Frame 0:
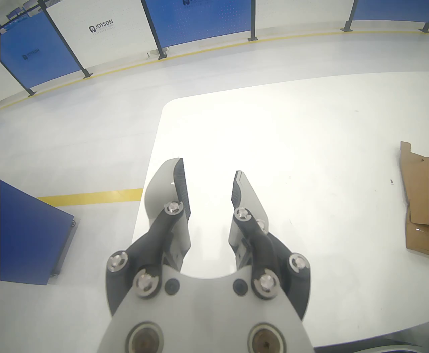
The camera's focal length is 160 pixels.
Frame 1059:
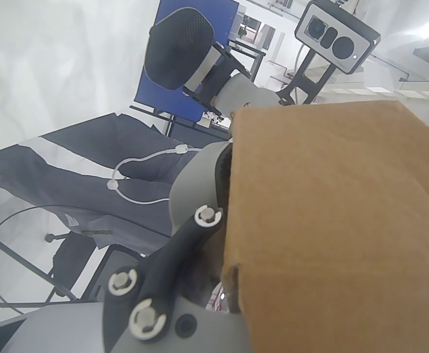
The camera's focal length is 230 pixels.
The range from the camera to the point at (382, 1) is 458 cm.
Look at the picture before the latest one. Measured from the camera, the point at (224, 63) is 214 cm away.
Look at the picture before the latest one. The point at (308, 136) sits 36 cm from the camera.
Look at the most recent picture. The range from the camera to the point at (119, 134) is 93 cm.
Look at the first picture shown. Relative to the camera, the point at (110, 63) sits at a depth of 269 cm.
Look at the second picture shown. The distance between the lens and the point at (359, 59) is 18 cm.
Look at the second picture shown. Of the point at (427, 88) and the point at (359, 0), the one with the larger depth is the point at (359, 0).
